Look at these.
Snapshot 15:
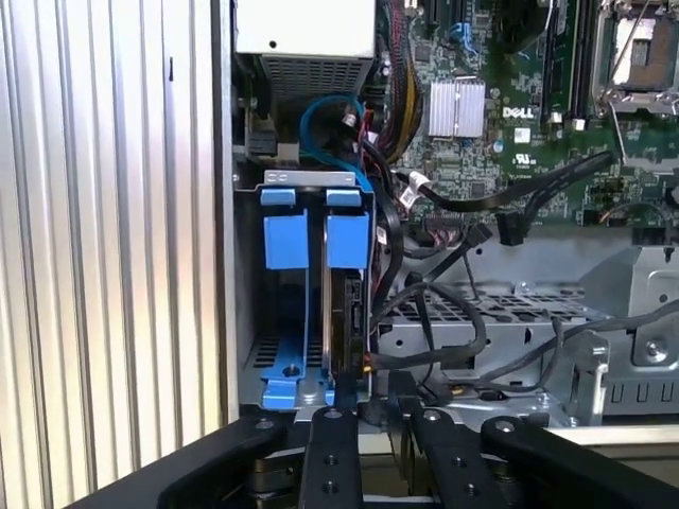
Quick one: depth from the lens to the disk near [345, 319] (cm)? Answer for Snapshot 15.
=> 22.1cm
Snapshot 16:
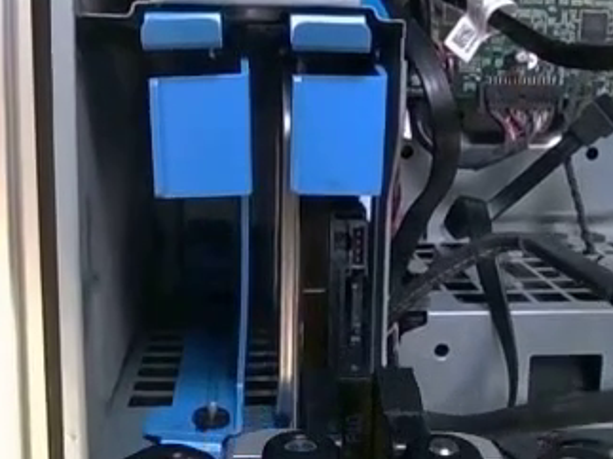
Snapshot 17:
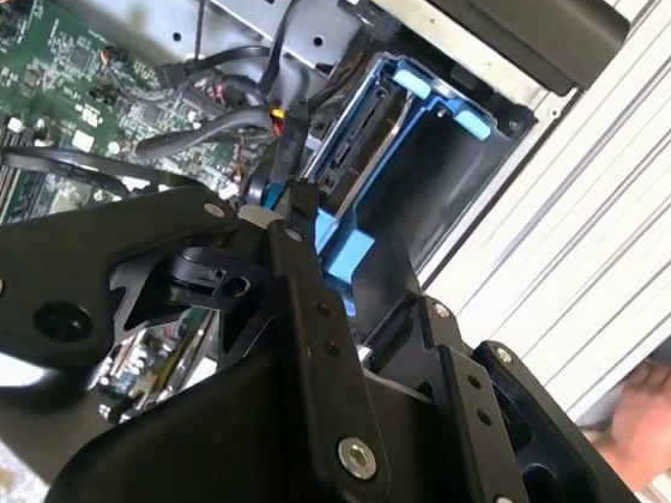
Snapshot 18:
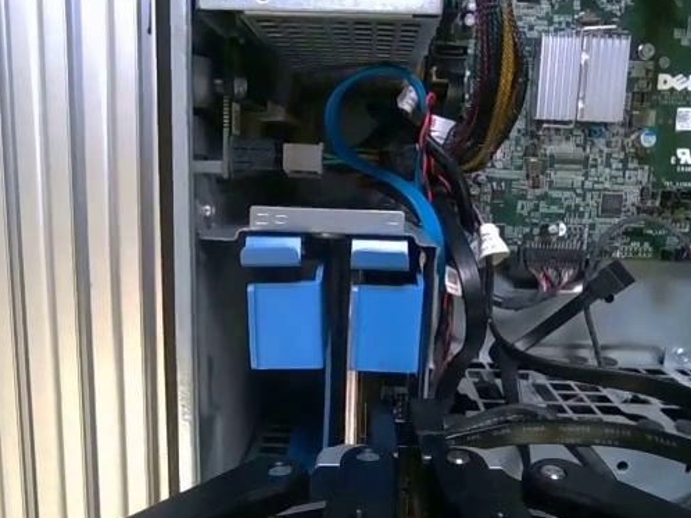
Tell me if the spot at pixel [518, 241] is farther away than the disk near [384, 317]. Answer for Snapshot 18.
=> yes
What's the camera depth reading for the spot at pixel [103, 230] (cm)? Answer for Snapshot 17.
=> 8.2cm
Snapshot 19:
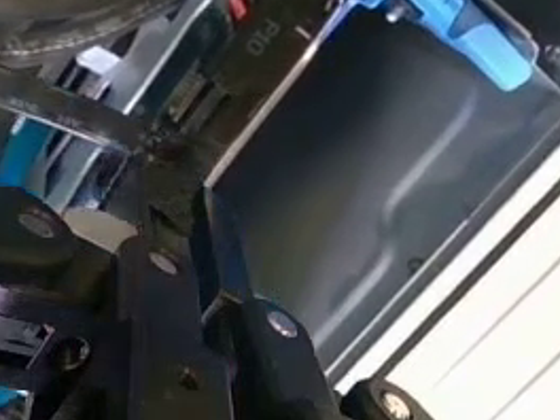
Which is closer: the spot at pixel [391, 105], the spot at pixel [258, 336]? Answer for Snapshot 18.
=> the spot at pixel [258, 336]
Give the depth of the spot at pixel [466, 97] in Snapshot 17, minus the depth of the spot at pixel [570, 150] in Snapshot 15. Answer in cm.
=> -14.6cm
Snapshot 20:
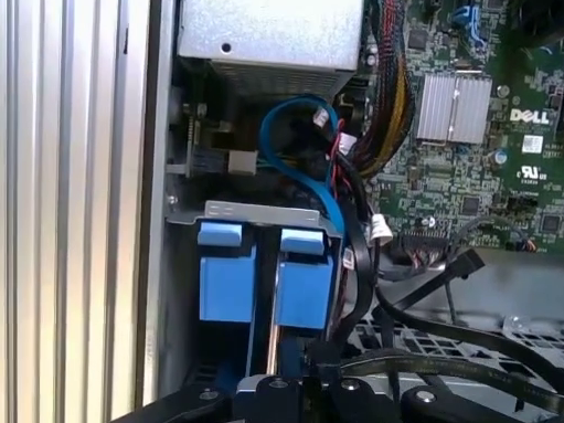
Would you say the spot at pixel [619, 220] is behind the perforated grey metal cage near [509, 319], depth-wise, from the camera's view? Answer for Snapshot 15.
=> yes
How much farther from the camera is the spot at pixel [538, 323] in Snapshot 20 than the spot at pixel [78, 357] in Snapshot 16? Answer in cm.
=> 17.4cm
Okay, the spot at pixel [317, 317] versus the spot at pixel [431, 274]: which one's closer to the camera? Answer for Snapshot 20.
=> the spot at pixel [317, 317]
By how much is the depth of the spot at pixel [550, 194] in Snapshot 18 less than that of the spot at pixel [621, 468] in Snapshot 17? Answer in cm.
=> 28.7cm
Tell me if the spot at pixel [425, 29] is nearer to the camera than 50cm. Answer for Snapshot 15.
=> yes
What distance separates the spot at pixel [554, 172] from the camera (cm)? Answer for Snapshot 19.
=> 17.3cm
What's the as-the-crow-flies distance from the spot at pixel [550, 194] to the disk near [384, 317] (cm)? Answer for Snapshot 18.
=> 16.5cm
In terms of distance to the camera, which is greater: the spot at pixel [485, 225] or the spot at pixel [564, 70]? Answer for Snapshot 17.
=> the spot at pixel [485, 225]
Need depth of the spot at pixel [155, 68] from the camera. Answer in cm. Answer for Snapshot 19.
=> 17.1cm
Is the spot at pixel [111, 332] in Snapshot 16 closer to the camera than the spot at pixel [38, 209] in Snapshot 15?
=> yes
